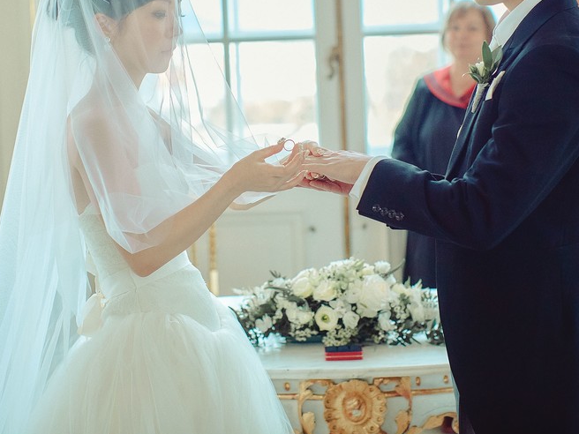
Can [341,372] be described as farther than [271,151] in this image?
Yes

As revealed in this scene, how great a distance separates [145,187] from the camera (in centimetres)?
177

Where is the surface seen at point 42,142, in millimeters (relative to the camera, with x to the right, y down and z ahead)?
(-558, -169, 1844)

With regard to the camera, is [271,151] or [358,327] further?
[358,327]

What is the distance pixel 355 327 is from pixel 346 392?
7.6 inches

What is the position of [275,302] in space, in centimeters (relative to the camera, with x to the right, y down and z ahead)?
(-4, 25, 244)

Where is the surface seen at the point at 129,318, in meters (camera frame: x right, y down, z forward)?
(-0.36, 0.23, 1.84)

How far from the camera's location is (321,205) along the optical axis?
378cm

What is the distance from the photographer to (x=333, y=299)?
238 centimetres

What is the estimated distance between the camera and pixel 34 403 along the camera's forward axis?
1836 millimetres

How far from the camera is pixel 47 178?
1831mm

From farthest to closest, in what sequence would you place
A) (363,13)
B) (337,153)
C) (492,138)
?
(363,13), (337,153), (492,138)

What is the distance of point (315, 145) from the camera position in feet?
6.27

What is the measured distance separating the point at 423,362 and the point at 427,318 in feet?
0.74

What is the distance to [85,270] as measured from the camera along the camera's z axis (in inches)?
76.7

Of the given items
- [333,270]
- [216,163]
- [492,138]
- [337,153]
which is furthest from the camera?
[333,270]

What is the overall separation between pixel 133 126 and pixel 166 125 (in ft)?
0.61

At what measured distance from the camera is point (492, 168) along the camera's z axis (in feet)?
4.66

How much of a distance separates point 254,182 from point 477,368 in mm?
601

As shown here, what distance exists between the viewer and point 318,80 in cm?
377

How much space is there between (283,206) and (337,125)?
1.48 feet

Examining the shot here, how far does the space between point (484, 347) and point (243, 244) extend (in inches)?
89.2

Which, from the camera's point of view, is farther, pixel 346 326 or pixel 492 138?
pixel 346 326
